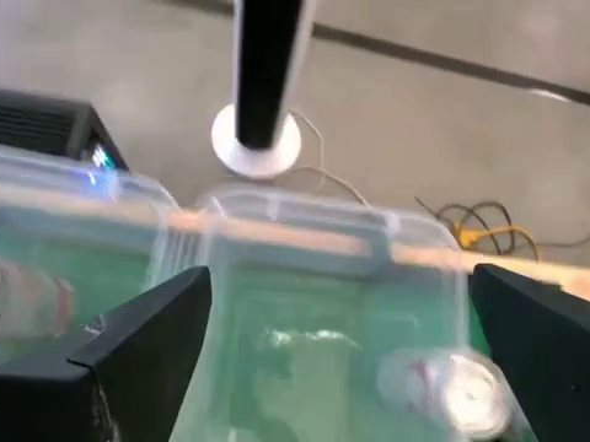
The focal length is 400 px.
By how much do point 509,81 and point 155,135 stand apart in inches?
57.02

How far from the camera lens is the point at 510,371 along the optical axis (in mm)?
89

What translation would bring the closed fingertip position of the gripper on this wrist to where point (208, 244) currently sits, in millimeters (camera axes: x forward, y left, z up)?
(141, 69, 4)

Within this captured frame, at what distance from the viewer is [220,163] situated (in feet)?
4.383

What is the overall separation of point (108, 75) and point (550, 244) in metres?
1.689

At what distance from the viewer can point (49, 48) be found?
4.492 ft

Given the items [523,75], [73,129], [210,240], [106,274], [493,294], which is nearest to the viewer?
[493,294]

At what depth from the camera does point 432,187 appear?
4.715 ft

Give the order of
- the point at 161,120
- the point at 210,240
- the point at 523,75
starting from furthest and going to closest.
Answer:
1. the point at 523,75
2. the point at 161,120
3. the point at 210,240

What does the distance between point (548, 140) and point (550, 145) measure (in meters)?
0.023

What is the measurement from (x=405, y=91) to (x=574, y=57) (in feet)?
2.985

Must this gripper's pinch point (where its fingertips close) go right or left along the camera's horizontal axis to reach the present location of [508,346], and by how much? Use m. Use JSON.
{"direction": "right", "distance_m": 0.034}

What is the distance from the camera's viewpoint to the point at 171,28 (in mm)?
1468

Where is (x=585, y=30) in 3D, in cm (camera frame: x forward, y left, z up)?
(181.5, -139.2, 91.4)

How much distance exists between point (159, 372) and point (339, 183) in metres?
1.335

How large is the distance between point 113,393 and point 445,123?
164.5 centimetres

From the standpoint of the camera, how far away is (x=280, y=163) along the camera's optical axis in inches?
53.17

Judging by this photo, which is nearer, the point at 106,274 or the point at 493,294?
the point at 493,294

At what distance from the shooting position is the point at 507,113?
1.592 metres

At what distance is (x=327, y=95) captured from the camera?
149.2cm

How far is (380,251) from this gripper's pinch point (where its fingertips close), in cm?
21.5

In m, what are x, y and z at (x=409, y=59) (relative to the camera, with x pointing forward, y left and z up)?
(1.601, -0.473, 0.662)

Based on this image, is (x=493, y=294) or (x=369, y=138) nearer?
(x=493, y=294)

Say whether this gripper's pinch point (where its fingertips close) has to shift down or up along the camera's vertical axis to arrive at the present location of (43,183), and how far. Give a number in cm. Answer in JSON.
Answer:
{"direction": "up", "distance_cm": 4.3}

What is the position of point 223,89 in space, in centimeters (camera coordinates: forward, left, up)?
(142.4, 25.3, 47.0)

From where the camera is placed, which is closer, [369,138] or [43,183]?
[43,183]

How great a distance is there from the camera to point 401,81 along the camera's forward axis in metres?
1.562
